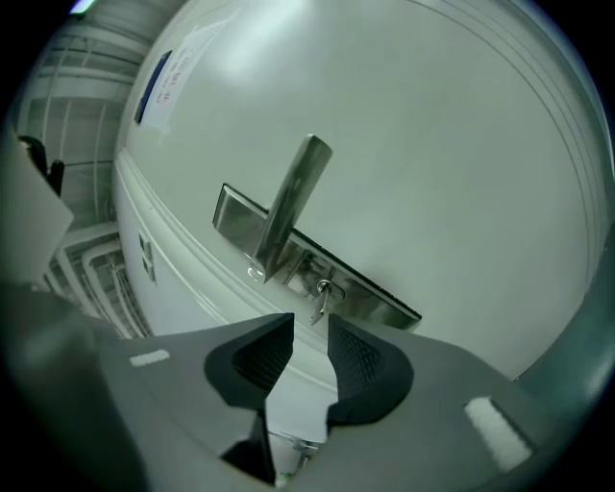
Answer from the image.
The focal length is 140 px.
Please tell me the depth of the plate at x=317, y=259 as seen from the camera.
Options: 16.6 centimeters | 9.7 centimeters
16.6 centimeters
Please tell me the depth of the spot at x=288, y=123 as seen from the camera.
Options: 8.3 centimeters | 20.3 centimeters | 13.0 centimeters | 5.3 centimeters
13.0 centimeters
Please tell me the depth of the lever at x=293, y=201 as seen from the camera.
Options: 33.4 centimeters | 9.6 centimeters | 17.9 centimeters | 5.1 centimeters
9.6 centimeters
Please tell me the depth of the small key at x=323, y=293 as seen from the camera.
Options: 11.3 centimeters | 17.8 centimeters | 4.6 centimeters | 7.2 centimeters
17.8 centimeters
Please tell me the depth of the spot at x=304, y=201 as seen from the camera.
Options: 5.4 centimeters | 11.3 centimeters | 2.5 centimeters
11.3 centimeters
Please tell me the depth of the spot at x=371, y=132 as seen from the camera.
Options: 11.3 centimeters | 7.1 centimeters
11.3 centimeters
